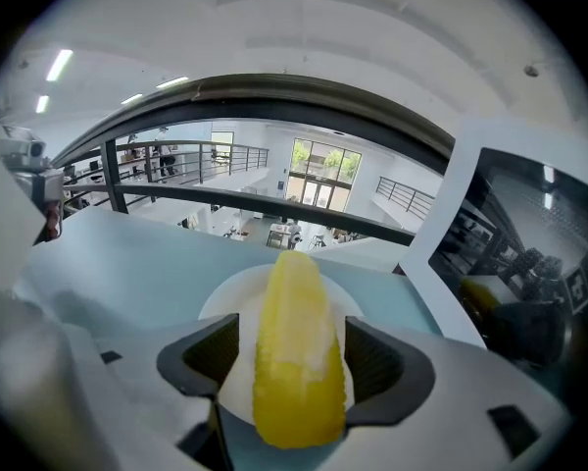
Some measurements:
Camera-wise, point (x=171, y=181) or point (x=372, y=126), which is closer?

point (x=372, y=126)

Camera-wise, point (x=399, y=233) or point (x=207, y=120), which is closer?

point (x=207, y=120)

Camera-wise, point (x=193, y=264) or point (x=213, y=119), which is closer?

point (x=193, y=264)

